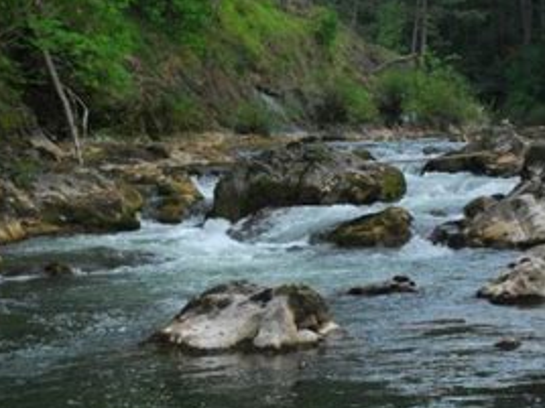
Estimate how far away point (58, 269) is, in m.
14.586
